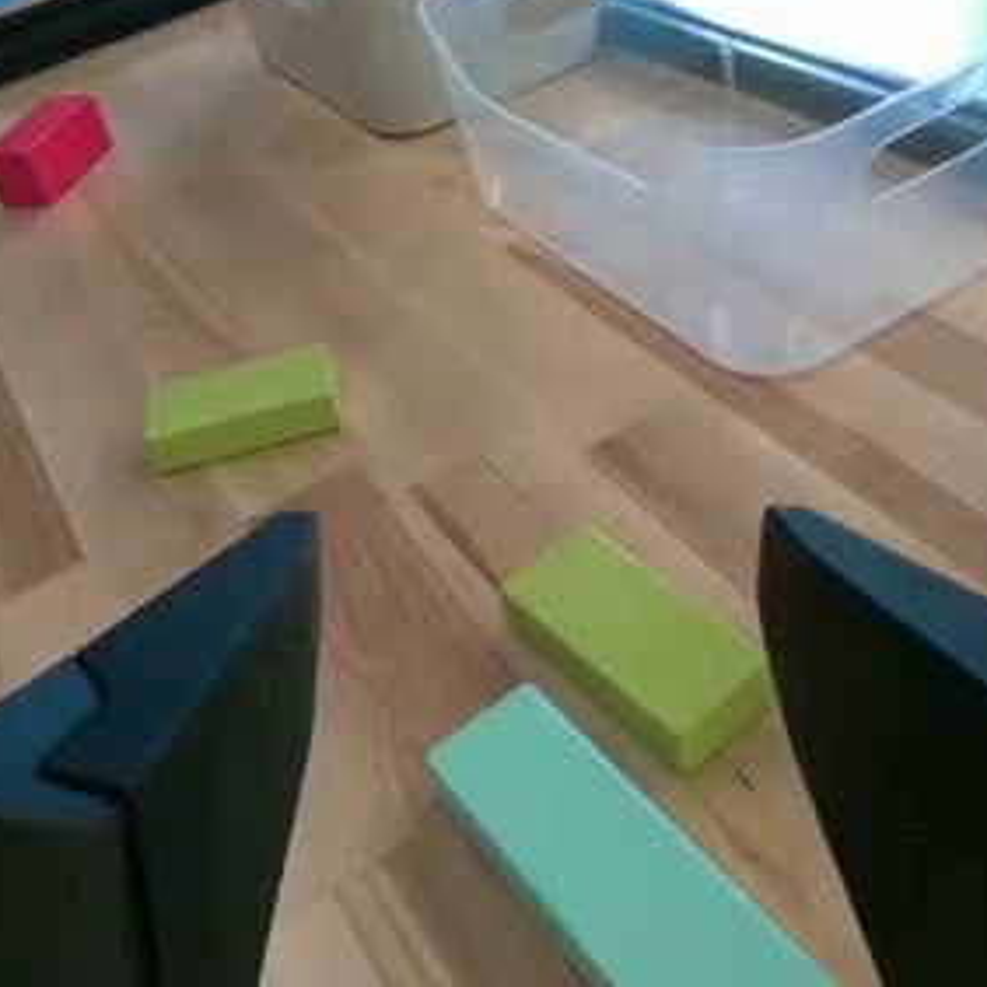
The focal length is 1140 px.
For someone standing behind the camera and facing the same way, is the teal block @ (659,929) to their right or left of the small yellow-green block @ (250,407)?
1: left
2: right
2
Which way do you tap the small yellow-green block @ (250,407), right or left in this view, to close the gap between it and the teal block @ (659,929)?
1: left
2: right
2
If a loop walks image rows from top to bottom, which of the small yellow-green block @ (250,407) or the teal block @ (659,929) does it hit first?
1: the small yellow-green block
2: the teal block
1
